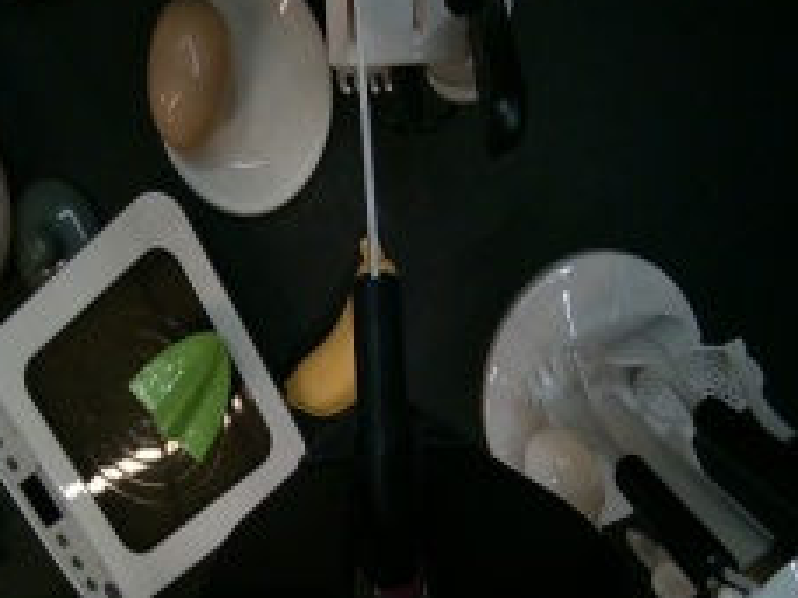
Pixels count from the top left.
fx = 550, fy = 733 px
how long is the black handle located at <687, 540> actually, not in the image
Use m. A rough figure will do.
0.06 m

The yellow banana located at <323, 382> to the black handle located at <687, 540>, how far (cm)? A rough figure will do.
19 cm

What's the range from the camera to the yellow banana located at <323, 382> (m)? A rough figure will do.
0.32 m

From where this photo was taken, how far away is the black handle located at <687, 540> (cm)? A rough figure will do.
19 cm

